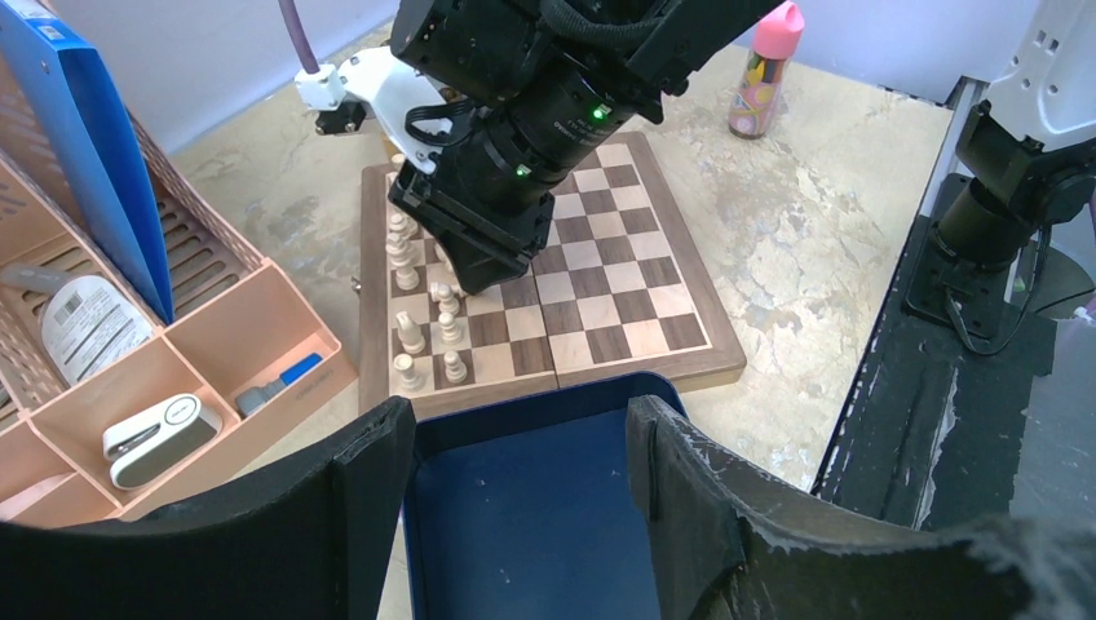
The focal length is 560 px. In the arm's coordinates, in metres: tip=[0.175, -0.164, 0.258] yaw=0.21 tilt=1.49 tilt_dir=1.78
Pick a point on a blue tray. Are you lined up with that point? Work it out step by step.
Blue tray: at (522, 519)
Going straight down, the gripper lands at: (552, 596)
Offset right in the image ≈ -0.021 m
Offset up in the image ≈ 0.046 m
Image right, in the arm's axes = (cos(yaw), sin(yaw)) = (cos(0.21), sin(0.21)) = (0.978, 0.208)
Image up, in the arm's axes = (-sin(yaw), cos(yaw)) = (-0.208, 0.978)
Move = offset right × image right + offset up × image up = -0.021 × (0.978, 0.208) + 0.046 × (-0.208, 0.978) = (-0.030, 0.041) m
Goal = tip + move = (0.175, -0.164) + (-0.030, 0.041) = (0.145, -0.123) m
Distance to move = √((-0.030)² + 0.041²) = 0.051 m
Lined up (within 0.02 m)? 0.051 ≥ 0.02, so no
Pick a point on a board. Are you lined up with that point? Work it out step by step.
Board: at (610, 313)
Going straight down, the gripper lands at: (552, 596)
Offset right in the image ≈ 0.045 m
Offset up in the image ≈ 0.199 m
Image right, in the arm's axes = (cos(yaw), sin(yaw)) = (cos(0.21), sin(0.21)) = (0.978, 0.208)
Image up, in the arm's axes = (-sin(yaw), cos(yaw)) = (-0.208, 0.978)
Move = offset right × image right + offset up × image up = 0.045 × (0.978, 0.208) + 0.199 × (-0.208, 0.978) = (0.003, 0.204) m
Goal = tip + move = (0.175, -0.164) + (0.003, 0.204) = (0.178, 0.040) m
Distance to move = √(0.003² + 0.204²) = 0.204 m
Lined up (within 0.02 m)? 0.204 ≥ 0.02, so no
